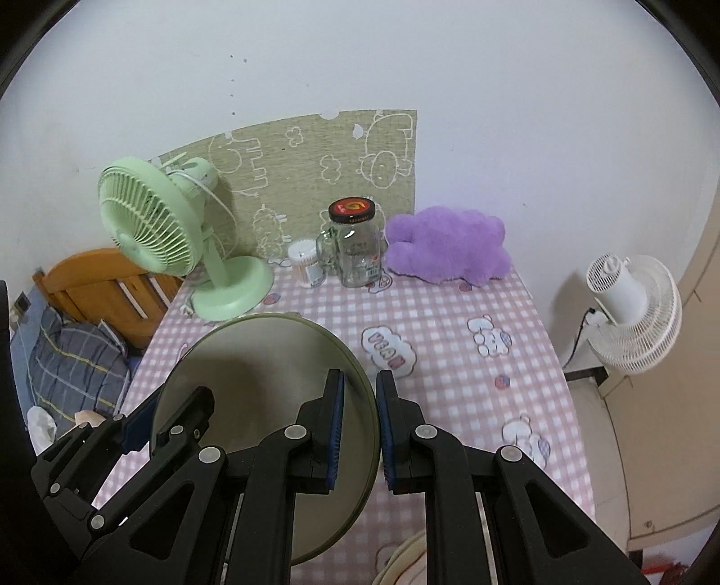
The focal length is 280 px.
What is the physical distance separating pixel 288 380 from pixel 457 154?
0.451m

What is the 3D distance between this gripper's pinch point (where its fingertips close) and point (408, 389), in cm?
23.2

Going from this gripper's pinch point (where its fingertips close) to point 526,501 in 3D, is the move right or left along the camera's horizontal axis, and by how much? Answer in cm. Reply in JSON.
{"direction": "right", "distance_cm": 3.9}

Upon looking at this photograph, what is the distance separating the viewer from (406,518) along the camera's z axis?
230 mm

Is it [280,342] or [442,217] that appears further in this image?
[442,217]

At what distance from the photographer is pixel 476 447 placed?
277 millimetres

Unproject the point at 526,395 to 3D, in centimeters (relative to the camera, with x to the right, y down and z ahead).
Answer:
(22.8, 11.8, 31.2)

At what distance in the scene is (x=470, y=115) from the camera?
0.346 meters

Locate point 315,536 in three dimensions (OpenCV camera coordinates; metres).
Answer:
(-0.017, 0.089, 0.080)

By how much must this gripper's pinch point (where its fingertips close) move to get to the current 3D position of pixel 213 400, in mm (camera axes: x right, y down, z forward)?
(-81, 14, 4)

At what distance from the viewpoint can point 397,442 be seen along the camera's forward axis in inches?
2.87

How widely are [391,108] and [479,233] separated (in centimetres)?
25.3

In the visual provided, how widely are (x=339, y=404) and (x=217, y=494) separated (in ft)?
0.168

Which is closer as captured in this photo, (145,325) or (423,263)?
(423,263)

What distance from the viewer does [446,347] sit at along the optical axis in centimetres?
38.0

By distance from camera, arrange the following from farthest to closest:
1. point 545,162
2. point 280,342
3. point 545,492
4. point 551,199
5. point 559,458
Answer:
1. point 551,199
2. point 545,162
3. point 559,458
4. point 280,342
5. point 545,492

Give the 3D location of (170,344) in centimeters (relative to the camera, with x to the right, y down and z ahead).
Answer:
(-34.1, 6.5, 41.8)

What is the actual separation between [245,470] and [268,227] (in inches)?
20.54

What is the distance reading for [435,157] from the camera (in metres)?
0.409

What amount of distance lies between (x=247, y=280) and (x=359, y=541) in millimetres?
454

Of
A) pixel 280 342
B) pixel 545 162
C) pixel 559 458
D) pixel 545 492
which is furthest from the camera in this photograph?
pixel 545 162

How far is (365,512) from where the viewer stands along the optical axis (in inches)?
9.38

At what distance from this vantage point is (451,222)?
429 mm

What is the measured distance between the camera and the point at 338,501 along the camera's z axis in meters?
0.090

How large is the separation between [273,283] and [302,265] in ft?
0.292

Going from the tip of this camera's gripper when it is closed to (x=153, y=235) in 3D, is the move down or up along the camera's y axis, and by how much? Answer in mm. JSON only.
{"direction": "up", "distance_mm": 127}
